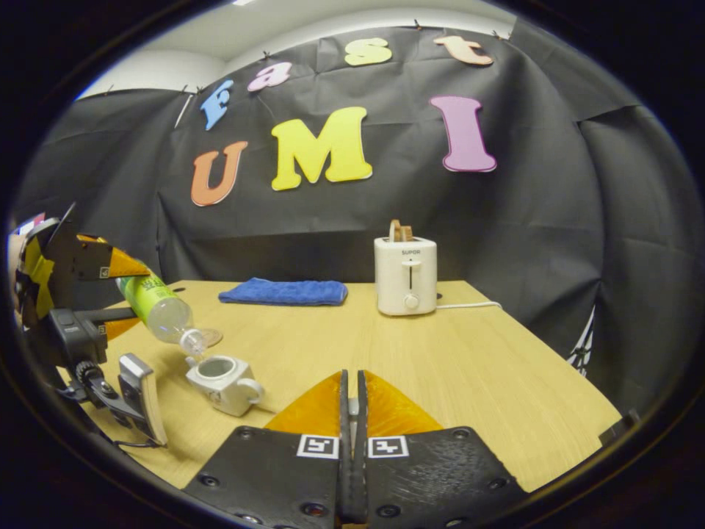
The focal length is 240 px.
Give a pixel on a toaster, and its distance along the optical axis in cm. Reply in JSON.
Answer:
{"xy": [405, 275], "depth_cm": 44.8}

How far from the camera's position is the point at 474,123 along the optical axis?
0.491m

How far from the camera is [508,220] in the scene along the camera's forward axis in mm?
554

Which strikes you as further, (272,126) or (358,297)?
(272,126)

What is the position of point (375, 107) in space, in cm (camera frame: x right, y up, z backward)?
(7.2, 58.6, -60.1)

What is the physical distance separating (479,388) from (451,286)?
467mm

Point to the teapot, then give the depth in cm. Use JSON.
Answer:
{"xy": [221, 376], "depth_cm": 17.6}

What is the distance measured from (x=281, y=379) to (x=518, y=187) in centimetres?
75.9

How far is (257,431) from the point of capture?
0.204ft

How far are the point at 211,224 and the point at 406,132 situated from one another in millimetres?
812

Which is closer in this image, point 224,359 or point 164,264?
point 224,359

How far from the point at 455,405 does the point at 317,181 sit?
731mm

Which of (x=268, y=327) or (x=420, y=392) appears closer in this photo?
(x=420, y=392)

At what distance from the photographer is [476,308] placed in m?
0.468

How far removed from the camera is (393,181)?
2.073 ft

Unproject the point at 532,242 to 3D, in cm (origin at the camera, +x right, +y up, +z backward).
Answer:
(52.8, 8.0, -53.4)

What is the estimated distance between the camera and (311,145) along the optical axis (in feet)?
2.249

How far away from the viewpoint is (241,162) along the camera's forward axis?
2.495 feet

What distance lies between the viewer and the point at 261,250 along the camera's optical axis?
2.535 feet

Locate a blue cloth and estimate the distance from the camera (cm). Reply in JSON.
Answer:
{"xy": [283, 292], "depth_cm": 59.4}
